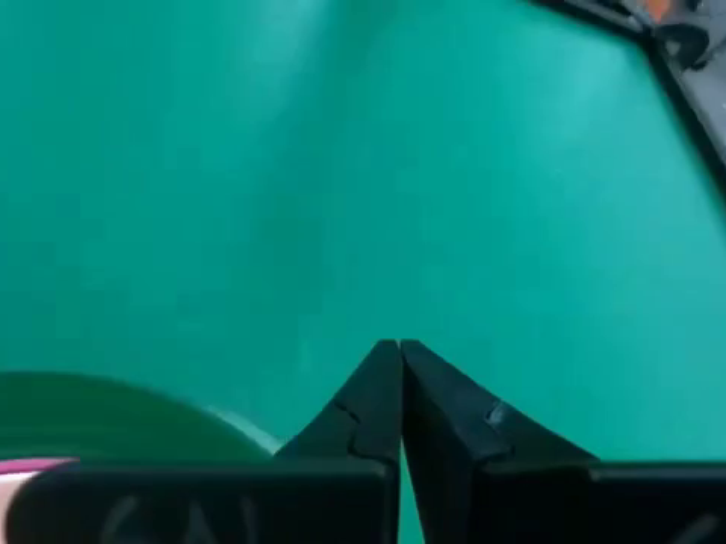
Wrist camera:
estimated depth of the point at column 17, row 343	19.6 centimetres
depth of the point at column 713, row 312	37.7 centimetres
depth difference (the point at column 564, row 227 farther than the point at column 451, row 375)	28.2 centimetres
deeper of the point at column 115, row 283 and the point at column 620, row 343	the point at column 620, row 343
the point at column 573, row 245 camera depth	36.0 centimetres
